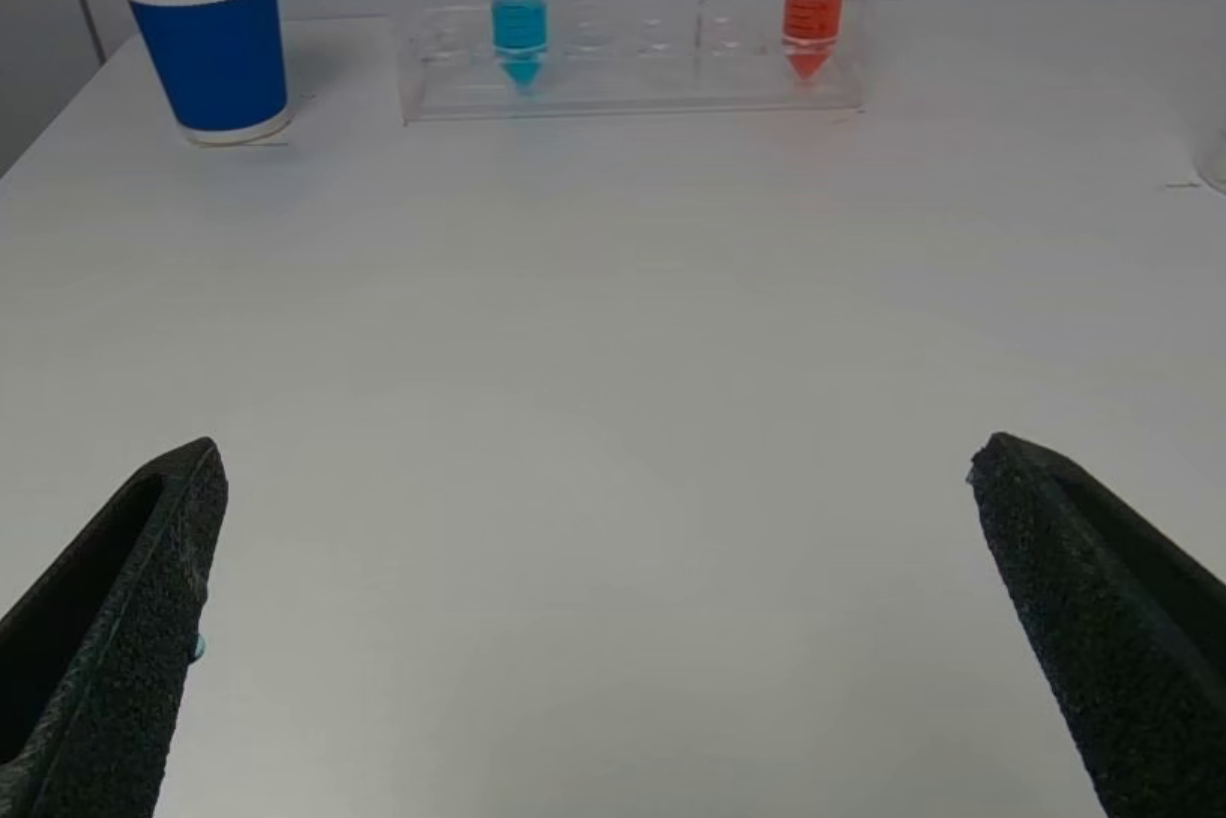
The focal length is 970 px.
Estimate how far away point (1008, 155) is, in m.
0.449
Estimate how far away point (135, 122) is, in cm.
52.4
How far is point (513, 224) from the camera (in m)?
0.420
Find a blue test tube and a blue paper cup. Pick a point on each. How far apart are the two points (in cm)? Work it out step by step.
Blue test tube: pixel (511, 24), depth ≈ 49.5 cm
Blue paper cup: pixel (230, 29), depth ≈ 45.9 cm
Offset across the image ≈ 13.4 cm
Depth offset = 49.5 − 45.9 = 3.6 cm
Total distance = √(offset across the image² + depth offset²) = √(13.4² + 3.6²) = 13.9 cm
